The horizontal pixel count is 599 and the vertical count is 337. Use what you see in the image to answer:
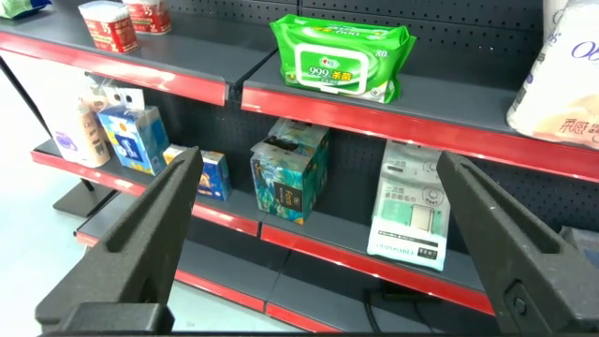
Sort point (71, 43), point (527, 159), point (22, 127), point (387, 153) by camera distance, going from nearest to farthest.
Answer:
point (527, 159)
point (71, 43)
point (387, 153)
point (22, 127)

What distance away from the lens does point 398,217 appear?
0.728 metres

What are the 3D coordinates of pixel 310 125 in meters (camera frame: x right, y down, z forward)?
(0.027, -0.115, 0.773)

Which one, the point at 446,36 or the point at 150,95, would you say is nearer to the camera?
the point at 446,36

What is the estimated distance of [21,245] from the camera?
1.240 metres

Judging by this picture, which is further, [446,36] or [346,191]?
[346,191]

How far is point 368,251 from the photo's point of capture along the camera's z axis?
714 millimetres

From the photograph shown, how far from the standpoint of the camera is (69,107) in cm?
79.9

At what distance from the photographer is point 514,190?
2.565 ft

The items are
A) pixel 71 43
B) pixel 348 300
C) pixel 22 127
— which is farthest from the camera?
pixel 22 127

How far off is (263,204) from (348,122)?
0.377m

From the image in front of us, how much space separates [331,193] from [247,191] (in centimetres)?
23.6

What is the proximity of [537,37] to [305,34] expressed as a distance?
47.0cm

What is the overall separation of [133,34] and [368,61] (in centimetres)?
47.1

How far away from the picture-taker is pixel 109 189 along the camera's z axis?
1.437 meters

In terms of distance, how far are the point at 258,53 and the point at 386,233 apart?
48.6cm

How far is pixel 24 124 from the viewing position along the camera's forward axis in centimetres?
174.8

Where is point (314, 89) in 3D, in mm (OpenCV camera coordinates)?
(26, -136, 507)

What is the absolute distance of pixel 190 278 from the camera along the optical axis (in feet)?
3.407

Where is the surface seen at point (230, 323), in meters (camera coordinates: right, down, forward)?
(-0.232, 0.512, 1.039)

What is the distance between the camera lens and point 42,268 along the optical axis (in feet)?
3.855

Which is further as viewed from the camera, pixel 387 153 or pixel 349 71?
pixel 387 153

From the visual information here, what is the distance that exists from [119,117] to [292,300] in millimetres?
735
